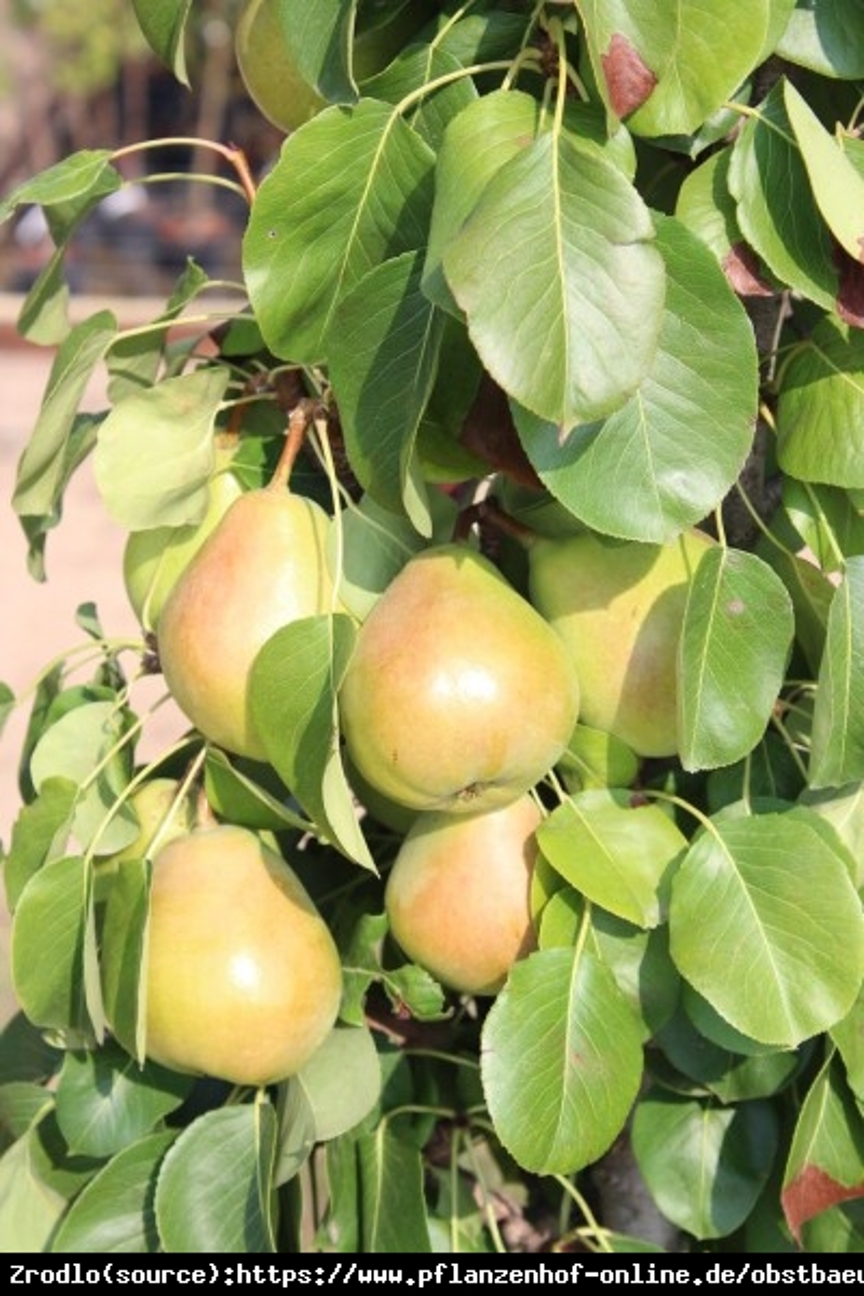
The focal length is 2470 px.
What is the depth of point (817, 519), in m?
0.863
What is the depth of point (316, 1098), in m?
0.911
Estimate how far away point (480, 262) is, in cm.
72.5
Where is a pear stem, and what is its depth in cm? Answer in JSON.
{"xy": [292, 446], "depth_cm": 87.5}
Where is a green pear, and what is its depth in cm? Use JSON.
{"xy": [243, 608], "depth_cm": 84.9}
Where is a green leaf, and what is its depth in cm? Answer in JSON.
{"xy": [666, 411], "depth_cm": 77.7}
